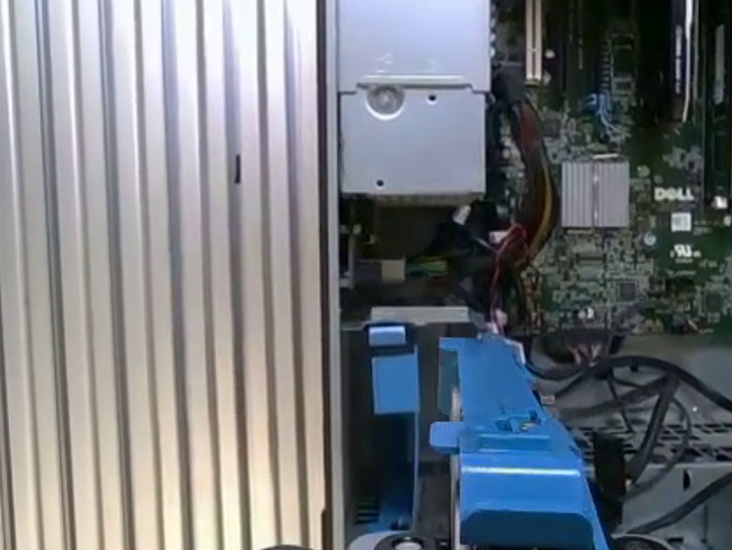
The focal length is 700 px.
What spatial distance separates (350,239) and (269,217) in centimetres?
16.8

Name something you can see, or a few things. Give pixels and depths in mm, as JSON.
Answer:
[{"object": "blue bracket", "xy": [515, 492], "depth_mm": 99}]

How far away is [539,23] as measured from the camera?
17.03 inches

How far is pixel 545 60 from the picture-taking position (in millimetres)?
442

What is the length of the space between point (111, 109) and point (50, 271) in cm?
11.8

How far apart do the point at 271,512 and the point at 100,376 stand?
0.489 ft

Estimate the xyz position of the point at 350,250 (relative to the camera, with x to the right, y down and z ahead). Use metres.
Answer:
(-0.007, -0.011, 0.331)

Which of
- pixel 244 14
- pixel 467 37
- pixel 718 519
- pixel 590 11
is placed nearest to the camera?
pixel 467 37

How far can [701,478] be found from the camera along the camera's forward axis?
36.2cm

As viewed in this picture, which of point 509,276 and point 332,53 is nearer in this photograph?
point 332,53

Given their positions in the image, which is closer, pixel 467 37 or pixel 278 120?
pixel 467 37

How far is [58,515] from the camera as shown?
49.4 cm

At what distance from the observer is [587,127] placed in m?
0.44

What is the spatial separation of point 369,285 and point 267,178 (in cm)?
17.7

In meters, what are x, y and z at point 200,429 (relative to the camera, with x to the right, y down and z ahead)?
(-0.113, 0.107, 0.492)

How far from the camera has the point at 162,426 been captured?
19.38 inches

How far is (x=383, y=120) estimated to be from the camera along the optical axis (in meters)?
0.30

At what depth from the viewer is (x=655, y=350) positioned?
458mm
